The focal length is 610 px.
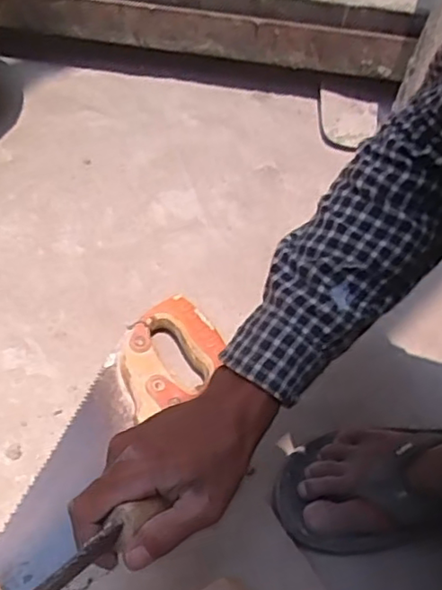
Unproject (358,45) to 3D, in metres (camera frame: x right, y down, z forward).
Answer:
(0.172, -0.314, 0.867)

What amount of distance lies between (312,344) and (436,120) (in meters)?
0.154

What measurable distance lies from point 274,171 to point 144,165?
0.170m

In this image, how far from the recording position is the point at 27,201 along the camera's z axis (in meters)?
0.752

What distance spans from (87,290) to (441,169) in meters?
0.400

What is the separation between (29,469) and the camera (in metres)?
0.542

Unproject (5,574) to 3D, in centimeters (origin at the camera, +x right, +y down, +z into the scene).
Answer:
(-18.3, 23.6, 47.1)

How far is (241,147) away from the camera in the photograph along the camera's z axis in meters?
0.852

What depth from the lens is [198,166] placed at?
0.820 meters

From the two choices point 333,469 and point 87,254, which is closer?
point 333,469

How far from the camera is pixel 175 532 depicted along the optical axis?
13.52 inches

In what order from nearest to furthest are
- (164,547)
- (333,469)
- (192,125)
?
(164,547)
(333,469)
(192,125)

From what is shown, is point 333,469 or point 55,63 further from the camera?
point 55,63

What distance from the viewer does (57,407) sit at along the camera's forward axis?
586 millimetres

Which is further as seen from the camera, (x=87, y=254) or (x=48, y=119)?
(x=48, y=119)

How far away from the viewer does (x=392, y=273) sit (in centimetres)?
42.4

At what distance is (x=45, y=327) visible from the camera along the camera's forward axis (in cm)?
64.4

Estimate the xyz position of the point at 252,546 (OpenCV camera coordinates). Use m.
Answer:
(0.029, 0.224, 0.517)

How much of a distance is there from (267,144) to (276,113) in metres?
0.066

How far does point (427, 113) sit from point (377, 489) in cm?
30.3

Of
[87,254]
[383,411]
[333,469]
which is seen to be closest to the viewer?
[333,469]

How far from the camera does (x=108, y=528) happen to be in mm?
332

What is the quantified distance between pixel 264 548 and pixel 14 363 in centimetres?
31.3
